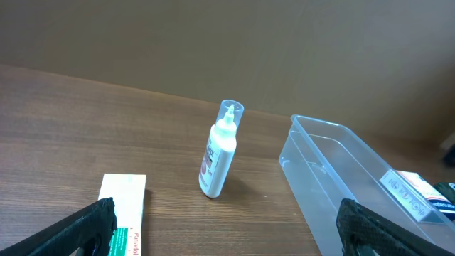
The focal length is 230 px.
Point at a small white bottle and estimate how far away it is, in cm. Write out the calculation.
Pixel: (222, 143)
Opposite edges: (207, 145), (234, 152)
Span in the image = √((234 - 207)² + (152 - 145)²) = 28 px
True span ≈ 3.7 cm
Depth = focal length · true span / span in the image = 230 · 3.7 / 28 = 30.4 cm
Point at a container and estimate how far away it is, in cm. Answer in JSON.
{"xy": [334, 180], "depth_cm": 28.5}
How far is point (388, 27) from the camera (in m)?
0.575
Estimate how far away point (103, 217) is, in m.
0.086
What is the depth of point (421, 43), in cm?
61.2
